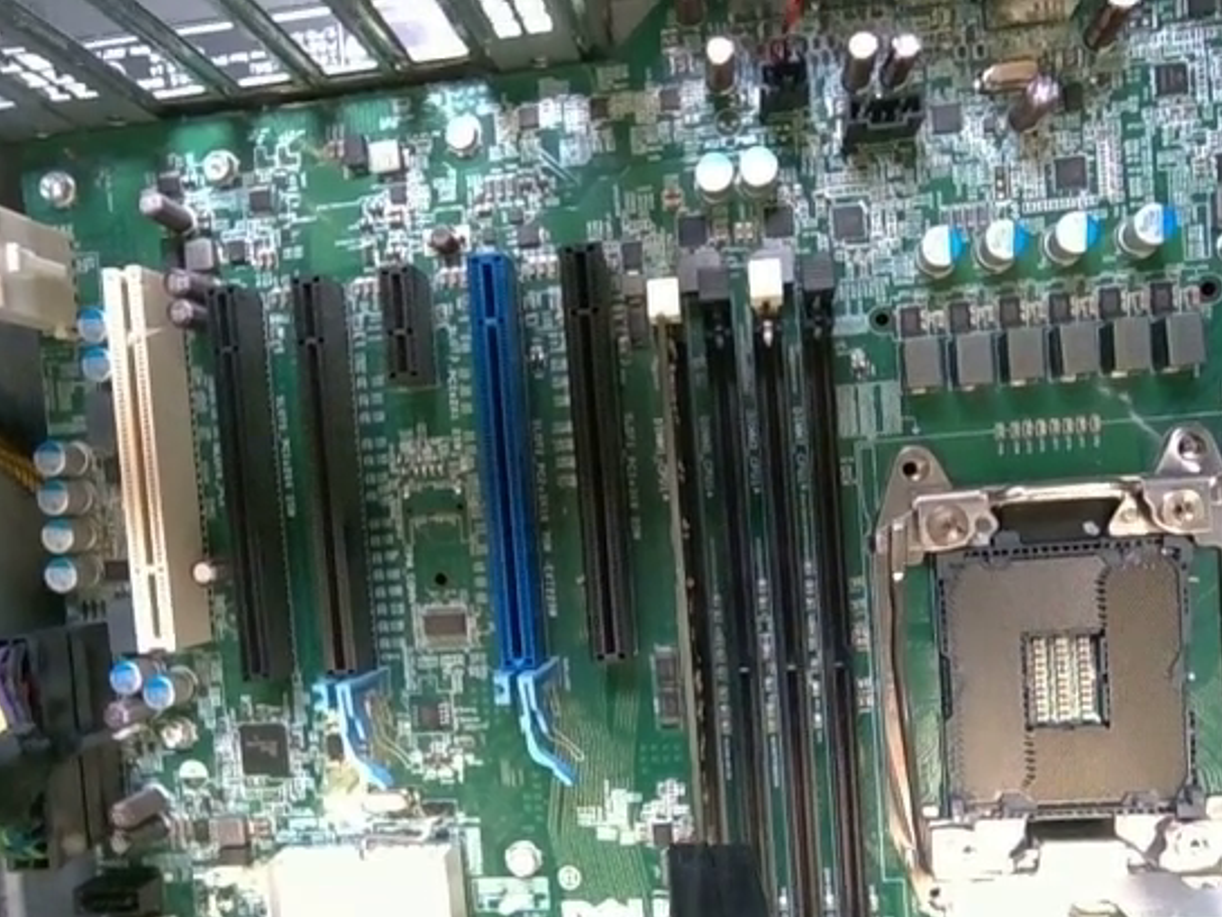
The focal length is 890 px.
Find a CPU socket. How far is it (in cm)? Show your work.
Position in the image: (1059, 664)
Endpoints: (1055, 483), (1082, 911)
Apparent size = √((1082 − 1055)² + (911 − 483)²) = 429 px
True size ≈ 8.9 cm
Distance = focal length × true size ÷ apparent size = 890 × 8.9 ÷ 429 = 18.5 cm
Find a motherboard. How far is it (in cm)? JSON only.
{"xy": [600, 122], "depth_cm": 19.6}
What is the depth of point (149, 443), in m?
0.20
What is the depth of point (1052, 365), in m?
0.18
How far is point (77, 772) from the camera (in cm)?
20.0
